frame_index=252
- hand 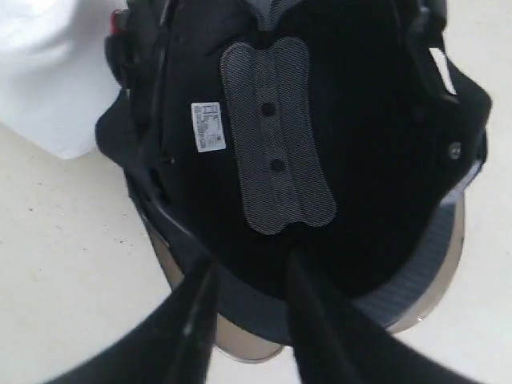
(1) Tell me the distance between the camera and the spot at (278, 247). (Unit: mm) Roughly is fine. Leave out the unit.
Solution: 321
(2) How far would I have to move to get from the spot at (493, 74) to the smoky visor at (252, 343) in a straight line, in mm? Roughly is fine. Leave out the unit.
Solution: 394
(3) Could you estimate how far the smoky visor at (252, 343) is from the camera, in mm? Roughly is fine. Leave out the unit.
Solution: 284
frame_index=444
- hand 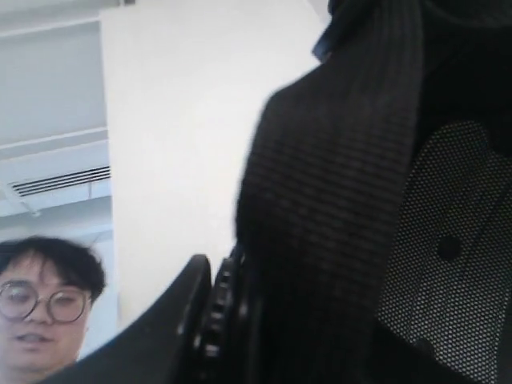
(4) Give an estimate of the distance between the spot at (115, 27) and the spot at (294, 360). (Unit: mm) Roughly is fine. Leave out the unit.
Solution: 1122
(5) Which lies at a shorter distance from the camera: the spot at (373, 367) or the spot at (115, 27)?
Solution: spot at (373, 367)
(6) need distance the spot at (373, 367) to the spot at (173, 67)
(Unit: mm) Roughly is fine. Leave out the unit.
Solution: 1004
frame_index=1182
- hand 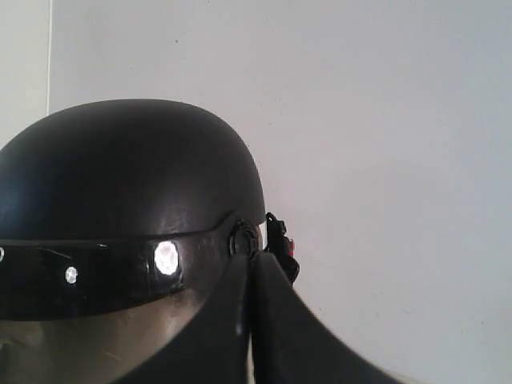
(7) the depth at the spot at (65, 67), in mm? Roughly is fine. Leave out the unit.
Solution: 1020
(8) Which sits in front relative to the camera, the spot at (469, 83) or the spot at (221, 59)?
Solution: spot at (469, 83)
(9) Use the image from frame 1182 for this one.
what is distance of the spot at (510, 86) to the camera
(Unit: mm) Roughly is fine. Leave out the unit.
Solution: 554
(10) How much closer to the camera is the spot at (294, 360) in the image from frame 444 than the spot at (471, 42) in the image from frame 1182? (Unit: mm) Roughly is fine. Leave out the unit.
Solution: 501
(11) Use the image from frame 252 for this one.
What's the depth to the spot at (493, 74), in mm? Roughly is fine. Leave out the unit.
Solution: 445
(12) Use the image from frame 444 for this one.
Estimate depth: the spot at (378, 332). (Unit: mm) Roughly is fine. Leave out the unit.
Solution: 75
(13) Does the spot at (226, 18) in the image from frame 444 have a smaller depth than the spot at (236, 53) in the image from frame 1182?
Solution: No.
